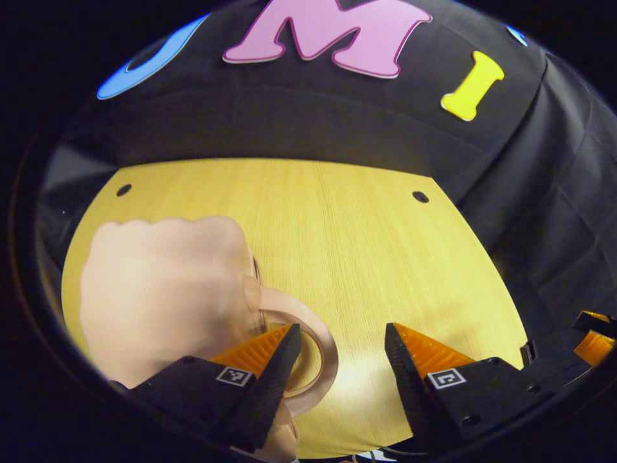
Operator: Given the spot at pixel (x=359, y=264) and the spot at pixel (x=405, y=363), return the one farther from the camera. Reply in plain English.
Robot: It would be the spot at pixel (x=359, y=264).
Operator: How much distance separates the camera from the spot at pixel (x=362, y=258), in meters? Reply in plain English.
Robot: I'd estimate 0.357m.
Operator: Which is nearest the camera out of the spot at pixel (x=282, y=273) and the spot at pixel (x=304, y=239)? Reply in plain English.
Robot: Closer: the spot at pixel (x=282, y=273)
